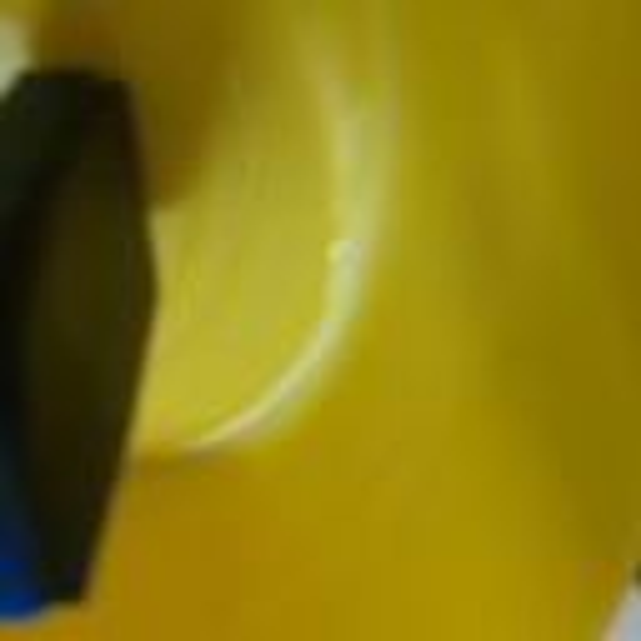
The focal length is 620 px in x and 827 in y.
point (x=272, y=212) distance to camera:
3.7 in
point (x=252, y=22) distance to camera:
3.2 in
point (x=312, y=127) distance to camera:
3.5 in
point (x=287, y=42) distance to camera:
3.3 in
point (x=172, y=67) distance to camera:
3.2 in
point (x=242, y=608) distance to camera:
3.8 in
